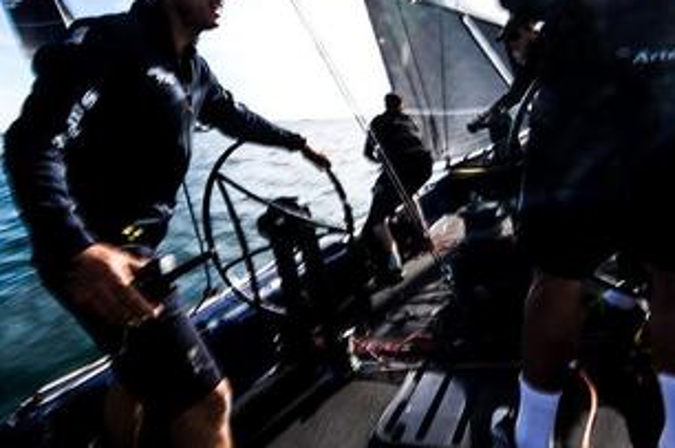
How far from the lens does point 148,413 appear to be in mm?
2512

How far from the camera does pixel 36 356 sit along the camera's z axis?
6.49 meters

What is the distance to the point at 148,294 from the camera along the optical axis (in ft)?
4.56

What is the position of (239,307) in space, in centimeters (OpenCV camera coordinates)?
(-55, 45, 310)

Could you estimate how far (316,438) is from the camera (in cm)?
250

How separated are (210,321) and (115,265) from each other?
1.90 metres

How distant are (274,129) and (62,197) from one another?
1564 mm

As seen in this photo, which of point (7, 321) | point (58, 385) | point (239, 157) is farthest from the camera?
point (239, 157)

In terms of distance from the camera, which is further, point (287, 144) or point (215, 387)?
point (287, 144)

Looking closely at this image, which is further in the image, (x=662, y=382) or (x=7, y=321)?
(x=7, y=321)

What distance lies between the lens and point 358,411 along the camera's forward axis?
2.65 metres

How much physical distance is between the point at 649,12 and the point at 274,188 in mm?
16460

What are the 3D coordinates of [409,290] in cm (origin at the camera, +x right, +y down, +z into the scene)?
(51, 46, 421)

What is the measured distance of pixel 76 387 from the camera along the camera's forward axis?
2.21m

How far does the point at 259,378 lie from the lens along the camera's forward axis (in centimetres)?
302

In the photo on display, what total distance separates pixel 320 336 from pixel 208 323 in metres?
0.61

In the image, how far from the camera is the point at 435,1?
3241 mm

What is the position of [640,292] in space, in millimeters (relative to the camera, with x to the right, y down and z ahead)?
(1161, 247, 2269)

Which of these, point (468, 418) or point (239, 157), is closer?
point (468, 418)

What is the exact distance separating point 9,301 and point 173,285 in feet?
26.9

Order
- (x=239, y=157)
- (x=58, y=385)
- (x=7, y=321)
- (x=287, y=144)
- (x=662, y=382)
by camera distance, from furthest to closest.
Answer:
1. (x=239, y=157)
2. (x=7, y=321)
3. (x=287, y=144)
4. (x=58, y=385)
5. (x=662, y=382)

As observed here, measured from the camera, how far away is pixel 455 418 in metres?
2.42

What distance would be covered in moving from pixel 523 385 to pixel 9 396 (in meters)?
5.75
